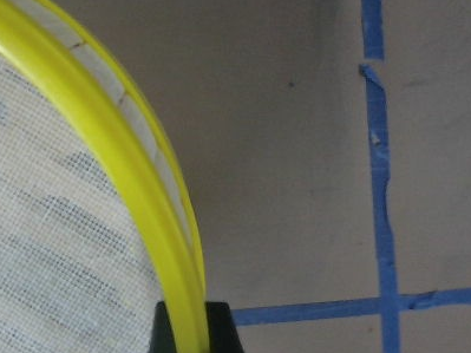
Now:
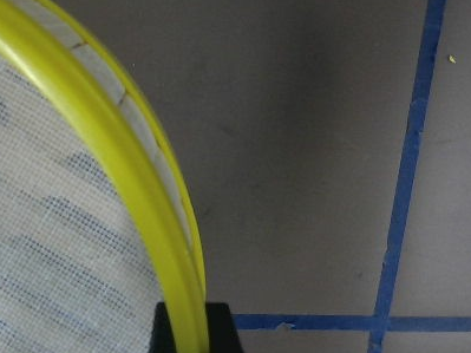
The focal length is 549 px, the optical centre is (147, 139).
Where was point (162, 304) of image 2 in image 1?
moved
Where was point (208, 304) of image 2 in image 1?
on the gripper
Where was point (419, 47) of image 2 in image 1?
out of view
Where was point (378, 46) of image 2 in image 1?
out of view
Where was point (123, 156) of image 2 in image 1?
moved
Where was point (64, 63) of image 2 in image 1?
moved
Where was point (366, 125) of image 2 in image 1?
out of view
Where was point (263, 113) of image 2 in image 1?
out of view
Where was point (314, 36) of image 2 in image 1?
out of view
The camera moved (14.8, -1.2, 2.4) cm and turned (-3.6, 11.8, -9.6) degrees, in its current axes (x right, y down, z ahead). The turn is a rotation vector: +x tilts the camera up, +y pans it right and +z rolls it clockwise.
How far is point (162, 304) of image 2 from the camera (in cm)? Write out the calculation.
In image 1: it moved, so can't triangulate
Depth ≈ 14.9 cm
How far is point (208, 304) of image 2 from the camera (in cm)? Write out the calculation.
In image 1: it moves with the camera, so can't triangulate
Depth ≈ 15.7 cm
